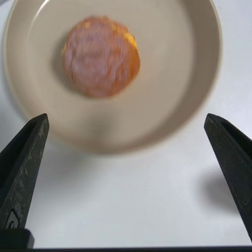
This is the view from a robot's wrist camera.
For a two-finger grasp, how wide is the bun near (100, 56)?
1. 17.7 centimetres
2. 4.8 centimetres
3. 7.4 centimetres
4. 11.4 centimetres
3

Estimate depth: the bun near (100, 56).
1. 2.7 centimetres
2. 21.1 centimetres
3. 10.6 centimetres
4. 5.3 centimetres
2

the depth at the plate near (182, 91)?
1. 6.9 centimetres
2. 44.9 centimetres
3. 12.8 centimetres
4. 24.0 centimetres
4

